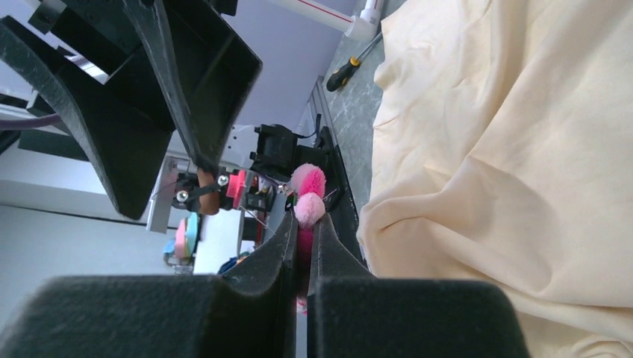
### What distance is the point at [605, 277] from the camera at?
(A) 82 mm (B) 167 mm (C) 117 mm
(B)

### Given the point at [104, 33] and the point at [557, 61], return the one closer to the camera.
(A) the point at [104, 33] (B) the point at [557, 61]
(A)

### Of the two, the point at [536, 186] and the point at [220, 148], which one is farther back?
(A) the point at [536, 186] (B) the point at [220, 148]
(A)

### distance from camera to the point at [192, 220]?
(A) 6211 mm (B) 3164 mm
(B)

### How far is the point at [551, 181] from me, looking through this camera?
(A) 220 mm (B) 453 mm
(A)

